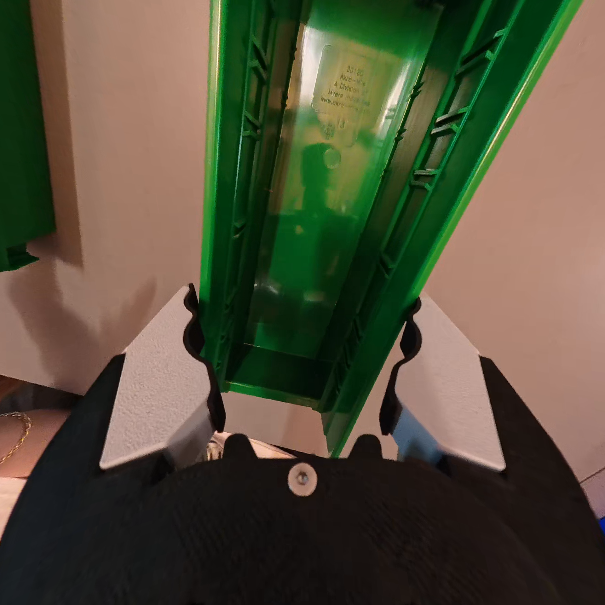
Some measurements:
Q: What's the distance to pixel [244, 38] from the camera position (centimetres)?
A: Its depth is about 9.9 centimetres.
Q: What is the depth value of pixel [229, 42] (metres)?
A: It's 0.091 metres away.
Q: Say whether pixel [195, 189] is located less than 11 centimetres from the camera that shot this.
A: No
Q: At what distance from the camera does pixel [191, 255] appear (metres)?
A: Somewhere near 0.247 metres.
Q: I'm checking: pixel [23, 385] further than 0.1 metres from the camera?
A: Yes
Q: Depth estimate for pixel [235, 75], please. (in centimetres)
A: It's about 10.0 centimetres away.
